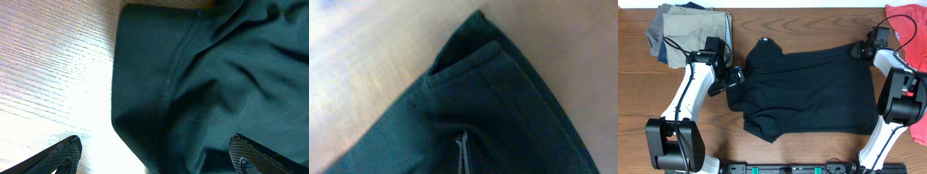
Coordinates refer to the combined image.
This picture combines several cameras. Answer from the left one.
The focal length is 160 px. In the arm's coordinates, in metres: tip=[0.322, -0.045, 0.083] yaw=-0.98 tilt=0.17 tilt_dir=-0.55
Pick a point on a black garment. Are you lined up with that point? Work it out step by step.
Black garment: at (222, 72)
Where the gripper would land: (142, 84)
Gap right in the picture ≈ 0.098 m
Gap up in the picture ≈ 0.012 m
Picture right, in the arm's axes = (cos(yaw), sin(yaw)) = (cos(-0.98), sin(-0.98)) = (0.557, -0.830)
Picture up, in the arm's axes = (-sin(yaw), cos(yaw)) = (0.830, 0.557)
Move = gap right · picture right + gap up · picture up = 0.098 · (0.557, -0.830) + 0.012 · (0.830, 0.557) = (0.065, -0.075) m
New position = tip + move = (0.322, -0.045) + (0.065, -0.075) = (0.387, -0.120) m
Length of the move = √(0.065² + (-0.075)²) = 0.099 m
Lined up (within 0.02 m)? 0.099 ≥ 0.02, so no
